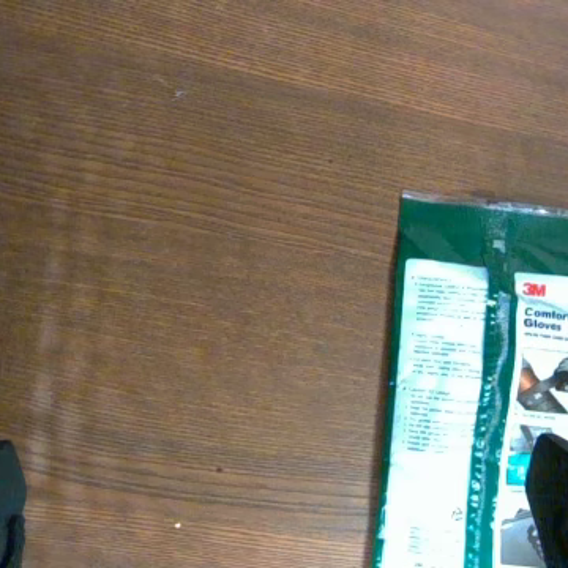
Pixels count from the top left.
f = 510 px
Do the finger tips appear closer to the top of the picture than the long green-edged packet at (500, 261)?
no
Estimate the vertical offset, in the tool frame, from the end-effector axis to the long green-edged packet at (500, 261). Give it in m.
down: 0.06 m
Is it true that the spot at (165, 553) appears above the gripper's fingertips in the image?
no
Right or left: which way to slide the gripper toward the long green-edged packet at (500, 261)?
right
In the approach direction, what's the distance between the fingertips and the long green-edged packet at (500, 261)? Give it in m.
0.23 m
